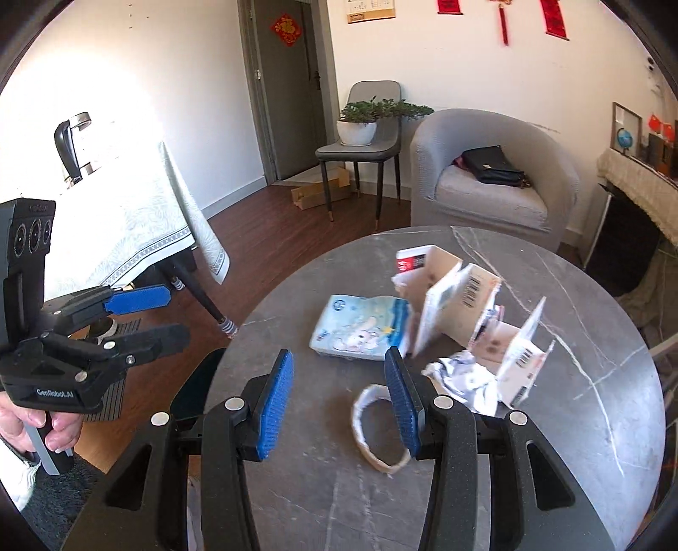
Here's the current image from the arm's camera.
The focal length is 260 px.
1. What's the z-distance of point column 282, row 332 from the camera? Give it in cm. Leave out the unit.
23
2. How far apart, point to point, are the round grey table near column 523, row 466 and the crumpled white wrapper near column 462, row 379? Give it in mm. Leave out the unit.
104
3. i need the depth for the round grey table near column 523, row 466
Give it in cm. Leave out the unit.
4
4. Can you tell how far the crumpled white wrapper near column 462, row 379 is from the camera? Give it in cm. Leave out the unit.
14
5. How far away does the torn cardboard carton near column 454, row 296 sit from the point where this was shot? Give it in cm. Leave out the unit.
18
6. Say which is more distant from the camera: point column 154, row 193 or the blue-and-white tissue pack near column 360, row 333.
point column 154, row 193
